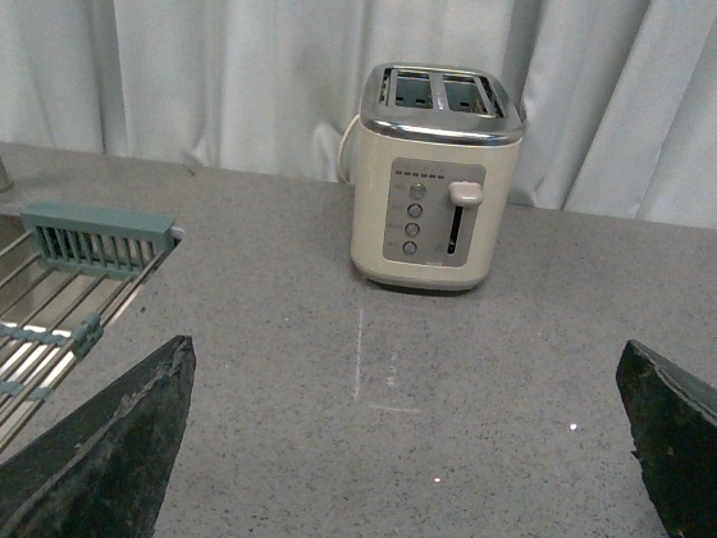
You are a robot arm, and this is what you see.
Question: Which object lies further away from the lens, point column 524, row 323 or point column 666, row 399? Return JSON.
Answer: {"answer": "point column 524, row 323"}

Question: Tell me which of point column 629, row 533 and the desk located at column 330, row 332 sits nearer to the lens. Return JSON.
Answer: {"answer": "point column 629, row 533"}

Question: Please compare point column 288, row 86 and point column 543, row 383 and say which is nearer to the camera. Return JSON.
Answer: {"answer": "point column 543, row 383"}

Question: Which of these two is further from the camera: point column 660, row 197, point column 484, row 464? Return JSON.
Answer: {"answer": "point column 660, row 197"}

